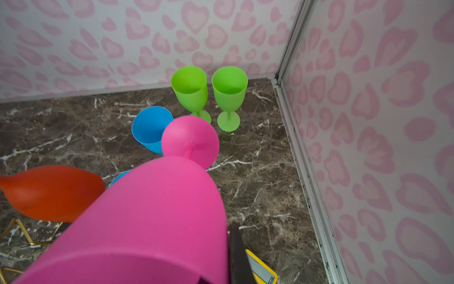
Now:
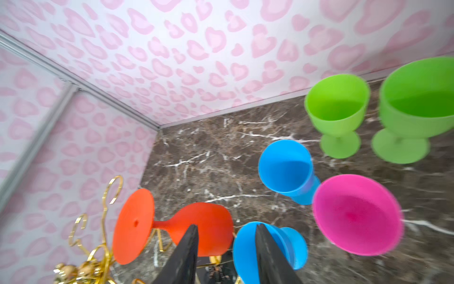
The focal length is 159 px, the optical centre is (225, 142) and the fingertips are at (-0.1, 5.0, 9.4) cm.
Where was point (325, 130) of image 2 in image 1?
[184, 102]
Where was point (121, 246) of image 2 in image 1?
out of view
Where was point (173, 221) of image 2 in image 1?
[14, 178]
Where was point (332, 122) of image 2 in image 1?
[186, 94]
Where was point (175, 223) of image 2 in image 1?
[17, 180]
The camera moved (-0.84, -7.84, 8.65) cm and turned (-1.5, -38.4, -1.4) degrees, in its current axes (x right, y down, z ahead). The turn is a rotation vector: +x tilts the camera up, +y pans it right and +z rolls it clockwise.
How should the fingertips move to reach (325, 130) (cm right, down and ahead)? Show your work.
Same point in image 1: (184, 102)
Lens distortion: small, but non-square pixels can throw off triangulation
Depth: about 26.7 cm
Right of the camera = (x - centre x) * depth / focal length = (325 - 225) * 26.7 / 159 = 16.8 cm
Down from the camera = (y - centre y) * depth / focal length = (130 - 142) * 26.7 / 159 = -2.0 cm
From the fingertips = (right, down, depth) - fingertips = (16.8, -2.0, 26.7) - (-0.1, 5.0, 9.4) = (16.9, -7.0, 17.3) cm
Would the fingertips close on that exact spot? no
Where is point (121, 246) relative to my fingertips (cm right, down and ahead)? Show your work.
Same point in image 1: out of view, so can't triangulate
Depth: about 18.4 cm
Right of the camera: about -12.2 cm
Down from the camera: about 11.2 cm
From the fingertips = (right, down, depth) - fingertips = (-12.2, 11.2, 18.4) - (-0.1, 5.0, 9.4) = (-12.1, 6.2, 9.0) cm
Would the fingertips close on that exact spot? no
